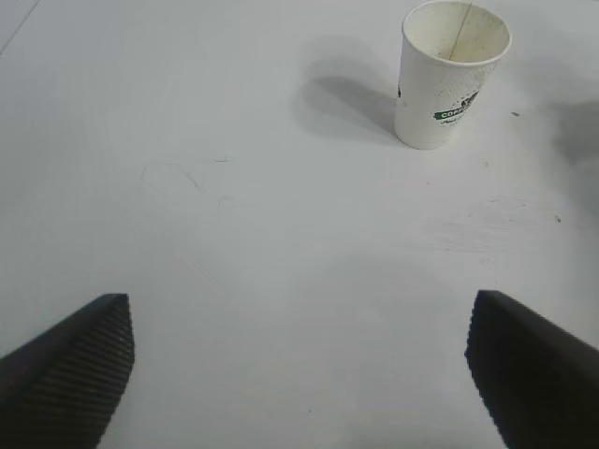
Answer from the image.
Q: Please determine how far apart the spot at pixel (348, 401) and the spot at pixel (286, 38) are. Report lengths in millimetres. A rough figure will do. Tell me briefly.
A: Close to 396 mm.
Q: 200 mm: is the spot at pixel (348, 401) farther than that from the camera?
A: yep
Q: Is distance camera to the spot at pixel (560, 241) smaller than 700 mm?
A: yep
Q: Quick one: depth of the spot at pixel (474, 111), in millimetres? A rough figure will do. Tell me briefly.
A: Depth: 501 mm.
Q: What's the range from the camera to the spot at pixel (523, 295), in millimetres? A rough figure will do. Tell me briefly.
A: I'd estimate 385 mm.
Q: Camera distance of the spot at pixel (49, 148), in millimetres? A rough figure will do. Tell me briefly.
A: Roughly 449 mm from the viewpoint.
